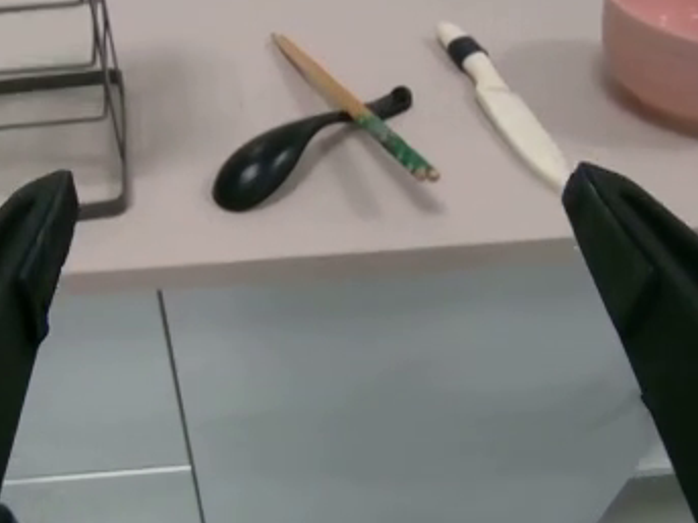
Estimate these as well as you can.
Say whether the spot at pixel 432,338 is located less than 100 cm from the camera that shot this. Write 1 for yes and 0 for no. 1
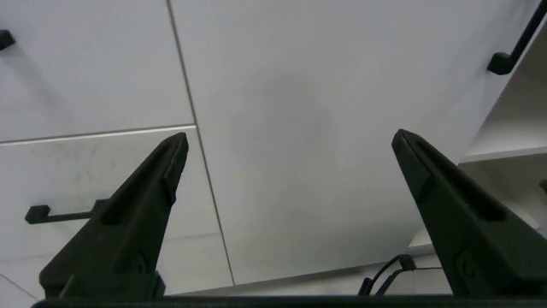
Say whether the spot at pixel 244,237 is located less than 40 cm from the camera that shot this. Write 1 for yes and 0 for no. 0
